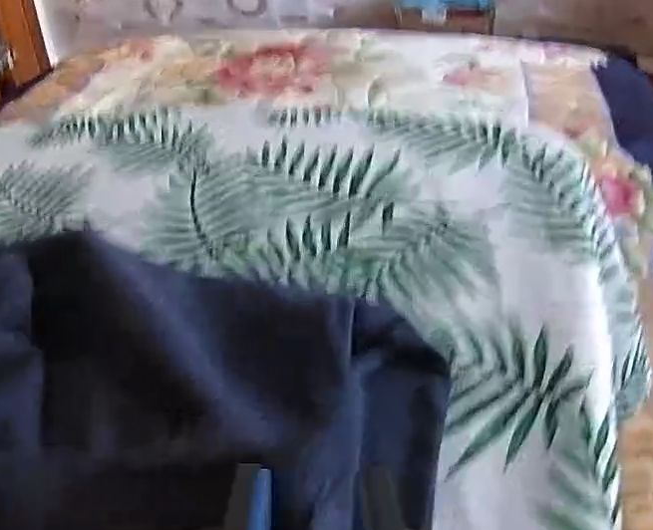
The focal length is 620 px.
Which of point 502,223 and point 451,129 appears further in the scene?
point 451,129

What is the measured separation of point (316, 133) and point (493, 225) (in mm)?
148

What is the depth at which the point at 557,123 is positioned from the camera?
3.253 feet

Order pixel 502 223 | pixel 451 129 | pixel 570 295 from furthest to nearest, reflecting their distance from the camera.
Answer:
pixel 451 129, pixel 502 223, pixel 570 295

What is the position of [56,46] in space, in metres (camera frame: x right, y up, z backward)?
(-1.031, 0.871, -2.160)

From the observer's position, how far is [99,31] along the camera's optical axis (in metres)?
2.105

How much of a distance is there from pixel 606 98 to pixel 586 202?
2.917 ft

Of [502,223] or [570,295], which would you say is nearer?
[570,295]

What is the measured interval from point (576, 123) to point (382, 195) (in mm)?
786

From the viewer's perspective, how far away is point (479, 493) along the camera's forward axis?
0.198 m

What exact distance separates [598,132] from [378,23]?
1188mm

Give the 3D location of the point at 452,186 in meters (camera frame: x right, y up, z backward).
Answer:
(0.071, 0.045, -0.351)

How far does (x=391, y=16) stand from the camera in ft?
6.356

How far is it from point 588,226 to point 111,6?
216.0 cm

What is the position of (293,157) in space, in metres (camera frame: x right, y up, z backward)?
(-0.020, 0.067, -0.388)

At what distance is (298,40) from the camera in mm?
1378

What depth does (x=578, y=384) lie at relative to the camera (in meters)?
0.229

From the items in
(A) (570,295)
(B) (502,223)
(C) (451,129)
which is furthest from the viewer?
(C) (451,129)

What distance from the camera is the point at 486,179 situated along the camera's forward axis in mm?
355

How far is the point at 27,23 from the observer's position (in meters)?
2.025

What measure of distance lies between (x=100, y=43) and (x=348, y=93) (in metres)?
1.447

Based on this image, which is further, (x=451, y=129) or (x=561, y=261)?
(x=451, y=129)

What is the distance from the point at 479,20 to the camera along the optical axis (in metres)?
1.698
